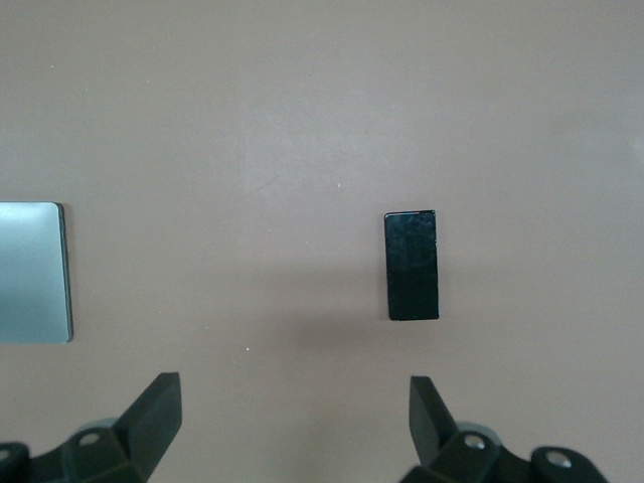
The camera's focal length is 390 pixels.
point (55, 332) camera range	22.8 inches
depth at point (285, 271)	22.4 inches
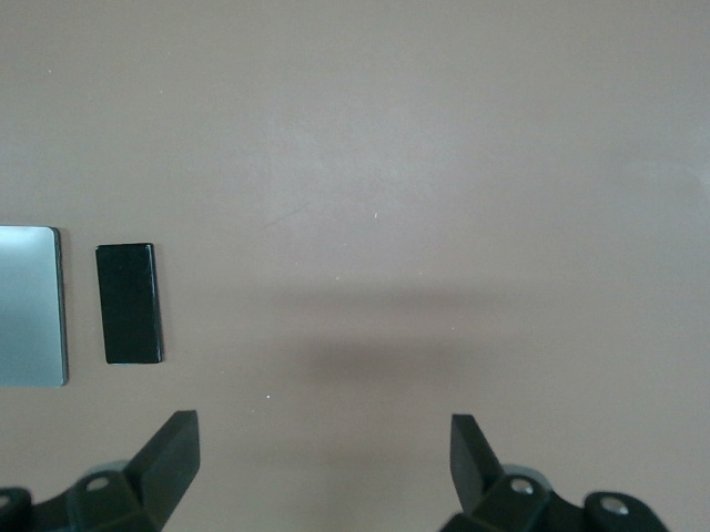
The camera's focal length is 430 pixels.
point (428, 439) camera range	22.5 inches
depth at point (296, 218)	21.4 inches
